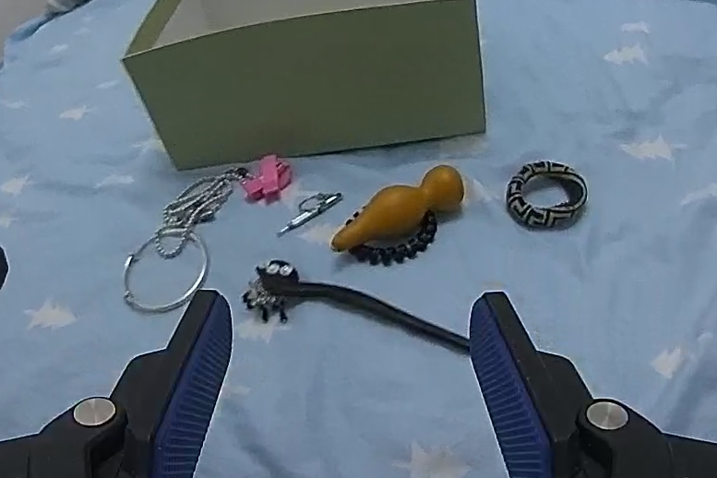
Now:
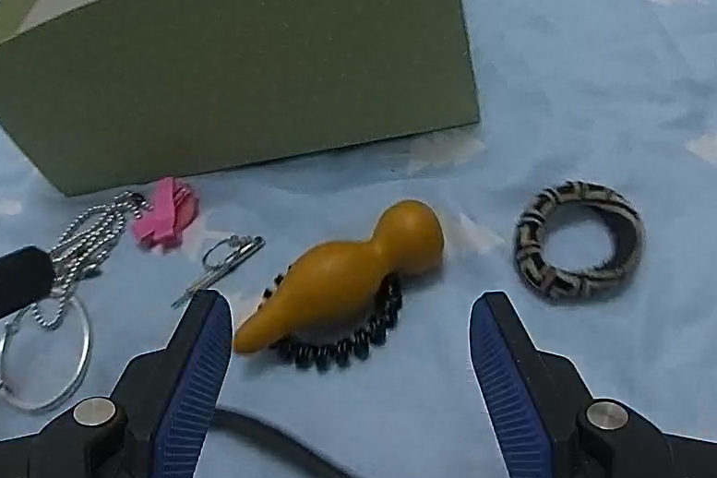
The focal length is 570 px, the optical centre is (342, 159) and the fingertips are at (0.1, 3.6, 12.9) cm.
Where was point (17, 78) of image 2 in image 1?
[154, 81]
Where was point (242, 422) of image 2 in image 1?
[334, 293]
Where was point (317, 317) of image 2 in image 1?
[384, 232]
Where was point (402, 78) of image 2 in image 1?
[439, 98]
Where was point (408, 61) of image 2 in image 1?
[444, 86]
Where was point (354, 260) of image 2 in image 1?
[409, 197]
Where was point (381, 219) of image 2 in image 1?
[426, 174]
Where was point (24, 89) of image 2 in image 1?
[158, 89]
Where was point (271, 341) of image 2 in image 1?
[352, 246]
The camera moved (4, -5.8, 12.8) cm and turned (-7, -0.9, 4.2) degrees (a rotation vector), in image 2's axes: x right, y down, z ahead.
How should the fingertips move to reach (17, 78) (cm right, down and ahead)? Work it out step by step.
In image 1: (154, 81)
Lens distortion: too large to triangulate
Depth by eye ≈ 24.0 cm
Right of the camera ≈ -15.6 cm
Down from the camera ≈ -3.9 cm
From the fingertips = (right, down, depth) − fingertips = (-15.6, -3.9, 24.0) − (0.1, 3.6, 12.9) = (-15.7, -7.5, 11.1) cm
Would the fingertips close on that exact spot? no
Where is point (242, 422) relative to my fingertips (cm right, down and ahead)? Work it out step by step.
In image 1: (334, 293)
Lens distortion: too large to triangulate
Depth by eye ≈ 18.5 cm
Right of the camera ≈ -3.6 cm
Down from the camera ≈ 9.3 cm
From the fingertips = (right, down, depth) − fingertips = (-3.6, 9.3, 18.5) − (0.1, 3.6, 12.9) = (-3.7, 5.7, 5.6) cm
Would the fingertips close on that exact spot? no
